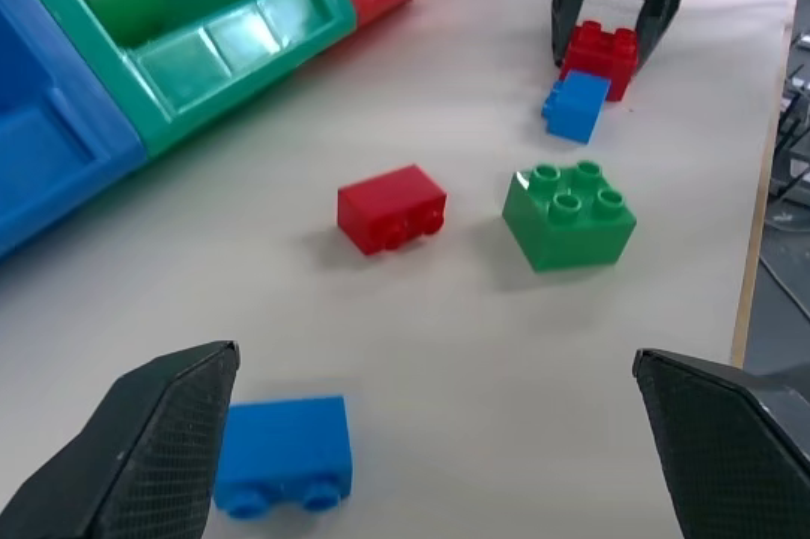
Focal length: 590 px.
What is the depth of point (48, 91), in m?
0.17
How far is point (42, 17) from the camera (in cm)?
17.2
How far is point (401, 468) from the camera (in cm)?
13.9
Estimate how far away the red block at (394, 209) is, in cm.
19.7
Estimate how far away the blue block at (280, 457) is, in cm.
13.6
